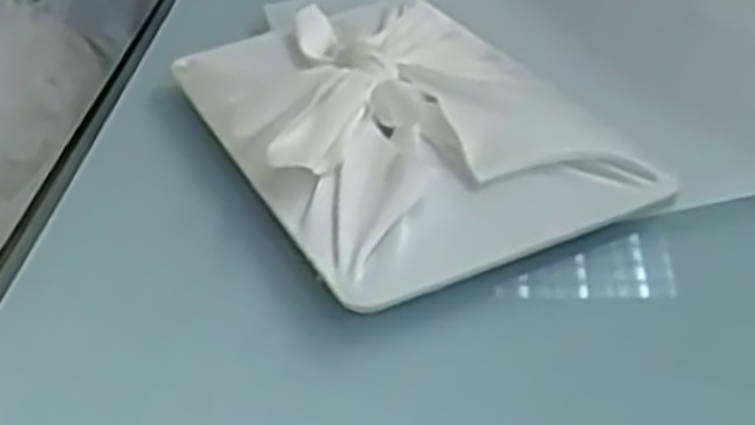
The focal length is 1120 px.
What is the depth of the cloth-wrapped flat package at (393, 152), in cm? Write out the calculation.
Endpoints: (172, 67), (674, 193)
True span ≈ 11.3 cm
Span in the image = √((674 - 172)² + (193 - 67)²) = 518 px
Depth = focal length · true span / span in the image = 1120 · 11.3 / 518 = 24.4 cm
